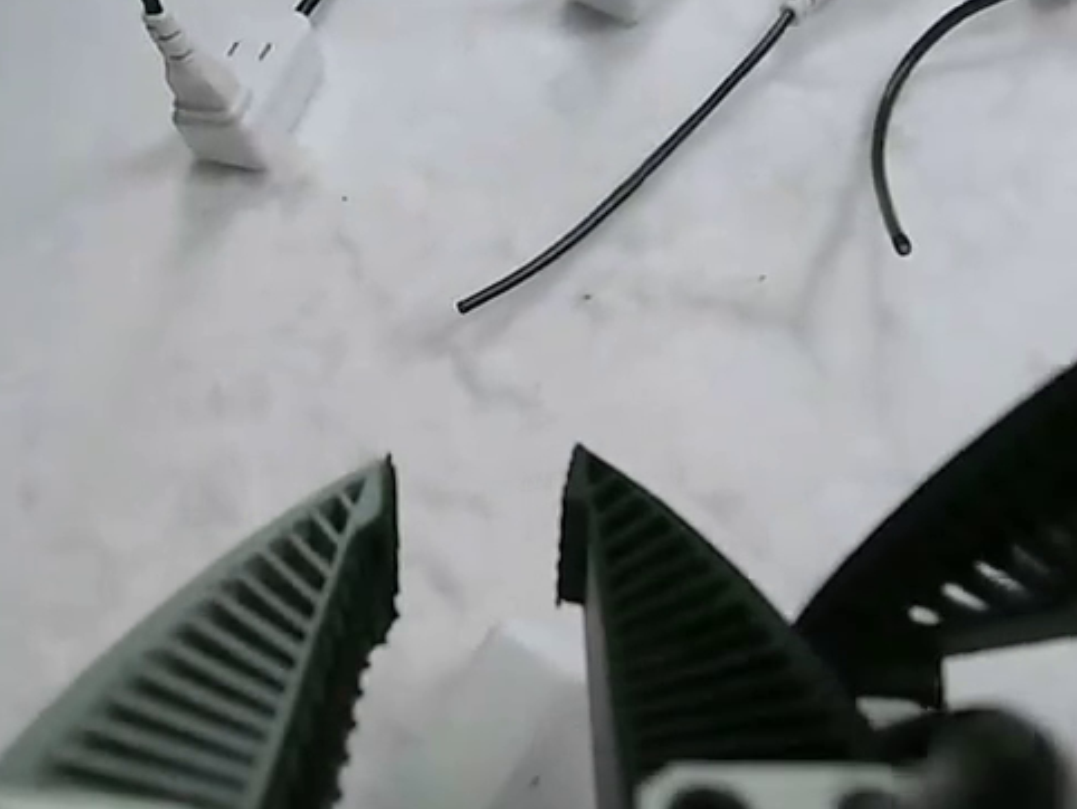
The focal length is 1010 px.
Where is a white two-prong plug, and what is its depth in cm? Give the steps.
Position in the image: (242, 97)
Edge pixels: (173, 91), (313, 91)
Apparent span = 313 - 173 = 140 px
Actual span: about 3.7 cm
Depth = focal length * actual span / apparent span = 1010 * 3.7 / 140 = 26.7 cm
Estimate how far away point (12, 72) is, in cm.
29.3
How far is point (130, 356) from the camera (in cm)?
24.7
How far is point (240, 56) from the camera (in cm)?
26.4
